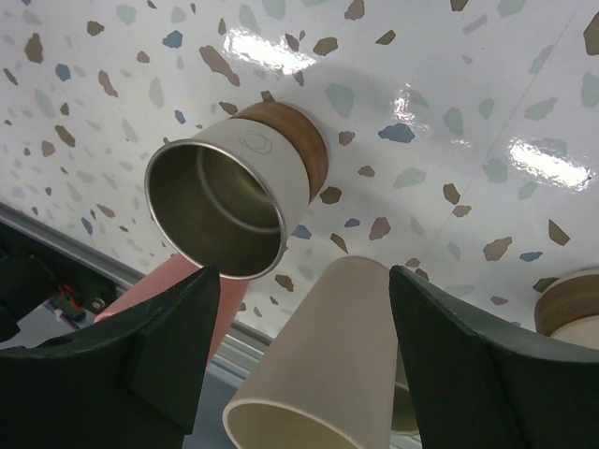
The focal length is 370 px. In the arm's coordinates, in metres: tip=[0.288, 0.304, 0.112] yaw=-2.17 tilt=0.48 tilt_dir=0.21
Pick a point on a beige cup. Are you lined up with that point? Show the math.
Beige cup: at (229, 189)
Spot straight below the gripper: (363, 178)
Gap right in the picture ≈ -0.075 m
Gap up in the picture ≈ -0.004 m
Picture right, in the arm's axes = (cos(yaw), sin(yaw)) = (cos(-2.17), sin(-2.17)) = (-0.564, -0.826)
Picture up, in the arm's axes = (-sin(yaw), cos(yaw)) = (0.826, -0.564)
Move = gap right × picture right + gap up × picture up = -0.075 × (-0.564, -0.826) + (-0.004) × (0.826, -0.564) = (0.039, 0.064) m
Target = tip + move = (0.288, 0.304) + (0.039, 0.064) = (0.327, 0.368) m
Distance to move = √(0.039² + 0.064²) = 0.075 m
Lined up (within 0.02 m)? 0.075 ≥ 0.02, so no
